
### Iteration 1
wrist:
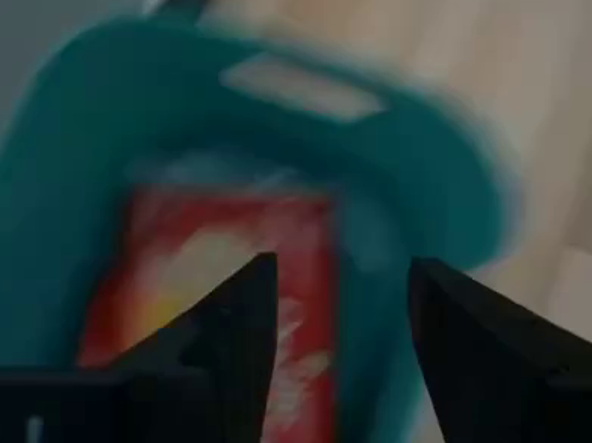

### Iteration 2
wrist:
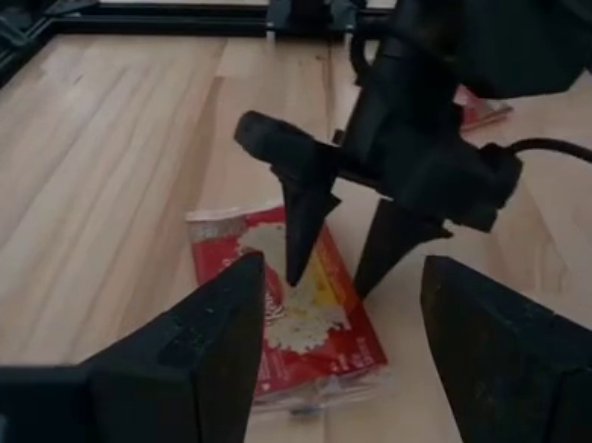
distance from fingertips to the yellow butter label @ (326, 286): 10 in.
